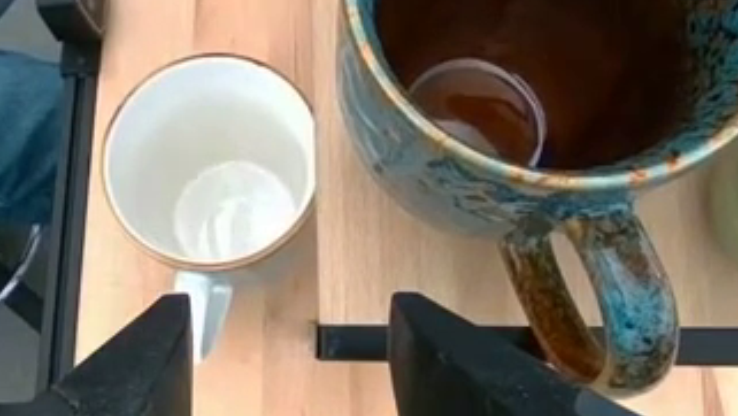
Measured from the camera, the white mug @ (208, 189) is 30.6 cm away.
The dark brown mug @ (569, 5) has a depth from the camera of 23.7 cm.
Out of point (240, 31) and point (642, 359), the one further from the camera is point (240, 31).
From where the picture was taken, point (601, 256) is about 17.6 cm away.
